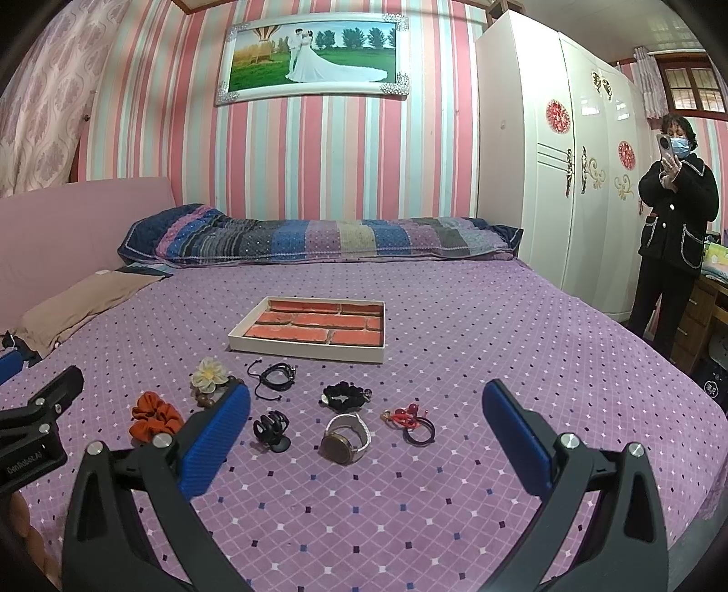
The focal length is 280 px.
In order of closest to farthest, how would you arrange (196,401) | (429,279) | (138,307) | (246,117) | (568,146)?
(196,401) → (138,307) → (429,279) → (568,146) → (246,117)

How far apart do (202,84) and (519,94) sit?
2.18 meters

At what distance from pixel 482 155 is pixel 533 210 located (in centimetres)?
68.0

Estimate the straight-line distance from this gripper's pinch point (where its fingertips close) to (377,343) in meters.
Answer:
0.49

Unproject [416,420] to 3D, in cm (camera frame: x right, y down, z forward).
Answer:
(7.6, 18.0, 38.5)

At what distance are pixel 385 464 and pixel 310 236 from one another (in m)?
1.15

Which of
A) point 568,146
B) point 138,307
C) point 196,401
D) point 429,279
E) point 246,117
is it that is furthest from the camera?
point 246,117

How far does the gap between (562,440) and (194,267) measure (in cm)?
149.5

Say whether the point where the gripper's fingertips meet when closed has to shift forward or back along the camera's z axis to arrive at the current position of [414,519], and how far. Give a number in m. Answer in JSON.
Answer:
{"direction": "forward", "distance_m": 0.105}

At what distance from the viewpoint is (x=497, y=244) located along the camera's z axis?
4.603 feet

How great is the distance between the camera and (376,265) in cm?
124.7

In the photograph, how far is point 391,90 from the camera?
1.53 metres

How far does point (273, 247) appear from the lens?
125.9cm

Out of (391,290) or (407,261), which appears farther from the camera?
(407,261)

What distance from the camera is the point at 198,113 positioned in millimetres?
1472

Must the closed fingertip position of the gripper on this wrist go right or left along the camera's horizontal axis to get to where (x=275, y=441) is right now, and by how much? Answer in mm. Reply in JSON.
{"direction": "left", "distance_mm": 122}

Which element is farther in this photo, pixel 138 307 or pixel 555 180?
pixel 555 180

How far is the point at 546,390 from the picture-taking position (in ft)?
1.40

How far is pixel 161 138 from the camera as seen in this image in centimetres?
147.1

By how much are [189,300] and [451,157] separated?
184.1 cm

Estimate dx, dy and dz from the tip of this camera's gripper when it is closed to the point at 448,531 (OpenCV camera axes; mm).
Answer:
(89, 213, 85)

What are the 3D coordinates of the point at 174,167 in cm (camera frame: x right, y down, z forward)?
(-145.7, -100.5, 160.4)

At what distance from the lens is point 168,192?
5.275ft

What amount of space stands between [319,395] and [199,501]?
0.27 metres

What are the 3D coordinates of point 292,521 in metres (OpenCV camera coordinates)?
(-0.079, 0.243, 0.228)

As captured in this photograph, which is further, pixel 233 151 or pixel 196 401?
pixel 233 151

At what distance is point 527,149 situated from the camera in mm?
1194
